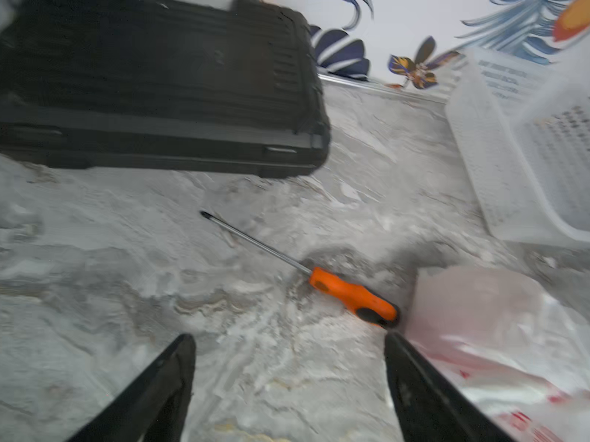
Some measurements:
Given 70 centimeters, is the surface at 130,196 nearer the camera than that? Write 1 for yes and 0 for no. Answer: 1
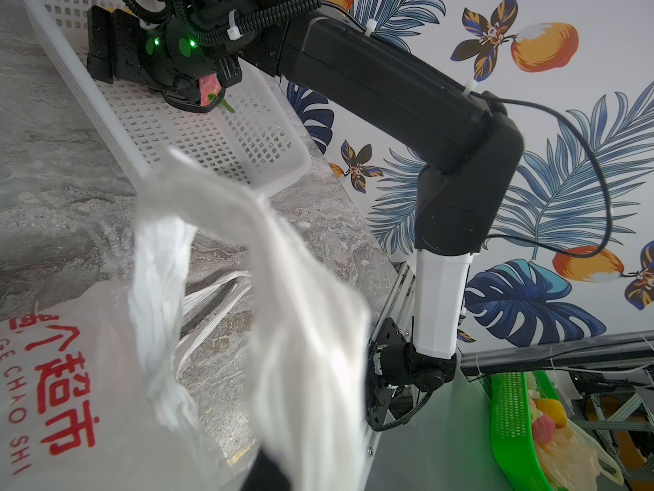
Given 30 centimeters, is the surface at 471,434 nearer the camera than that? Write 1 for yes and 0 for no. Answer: 0
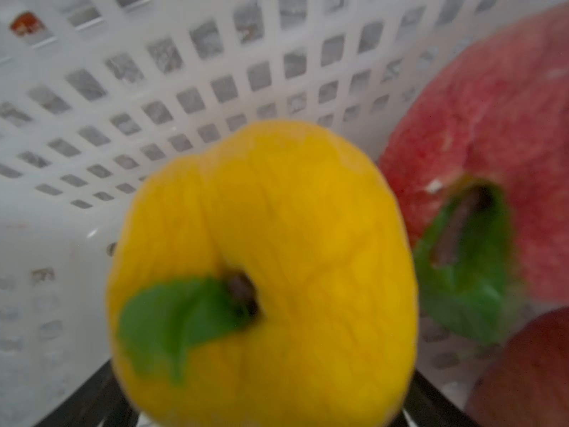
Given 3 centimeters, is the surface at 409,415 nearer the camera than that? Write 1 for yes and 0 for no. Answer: 0
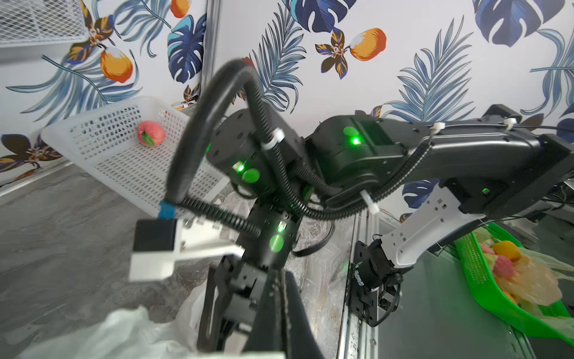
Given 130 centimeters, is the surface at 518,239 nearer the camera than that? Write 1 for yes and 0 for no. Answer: 1
